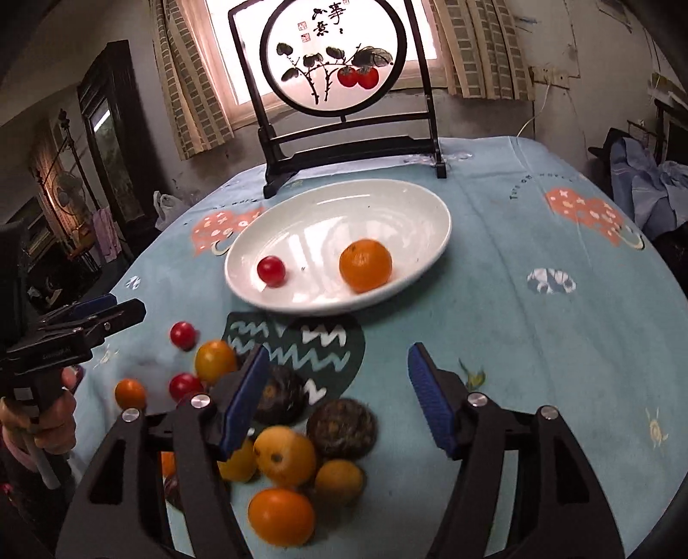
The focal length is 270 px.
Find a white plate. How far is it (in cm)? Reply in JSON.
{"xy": [408, 215], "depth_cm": 31.5}
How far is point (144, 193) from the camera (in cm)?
120.2
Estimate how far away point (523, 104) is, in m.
0.698
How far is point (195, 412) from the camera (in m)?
0.064
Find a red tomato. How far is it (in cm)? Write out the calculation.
Location: (271, 269)
Edges: (261, 280), (284, 263)
Size in pixels = √((284 - 261)² + (280 - 263)²) = 29 px
Actual size ≈ 2.9 cm
Depth = focal length × actual size / size in pixels = 270 × 2.9 / 29 = 27.0 cm
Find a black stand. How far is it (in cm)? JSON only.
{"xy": [344, 146], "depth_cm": 48.7}
